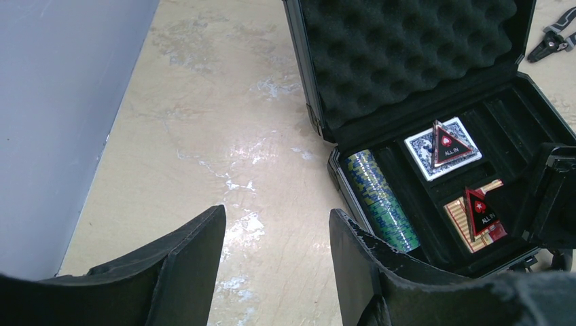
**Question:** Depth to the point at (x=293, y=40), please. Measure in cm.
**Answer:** About 33cm

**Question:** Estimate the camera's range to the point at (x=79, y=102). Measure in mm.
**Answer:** About 391mm

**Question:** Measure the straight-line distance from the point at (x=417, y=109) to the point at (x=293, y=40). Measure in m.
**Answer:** About 0.18m

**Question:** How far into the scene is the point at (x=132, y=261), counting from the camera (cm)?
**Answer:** About 8cm

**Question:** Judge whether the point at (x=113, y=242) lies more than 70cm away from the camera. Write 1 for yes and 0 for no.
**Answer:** 0

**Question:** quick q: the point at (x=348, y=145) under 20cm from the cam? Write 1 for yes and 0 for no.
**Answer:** 0

